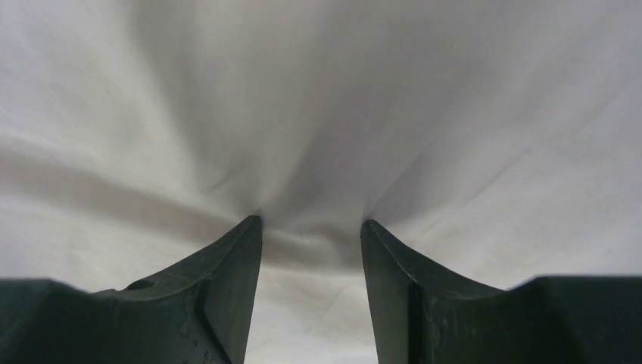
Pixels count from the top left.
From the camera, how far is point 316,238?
15.5cm
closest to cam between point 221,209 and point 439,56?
Point 439,56
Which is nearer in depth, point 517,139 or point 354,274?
Point 517,139
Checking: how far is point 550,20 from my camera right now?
8.9cm
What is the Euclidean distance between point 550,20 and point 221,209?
13.2cm
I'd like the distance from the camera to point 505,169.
12.4cm
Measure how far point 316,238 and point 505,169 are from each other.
8.4cm
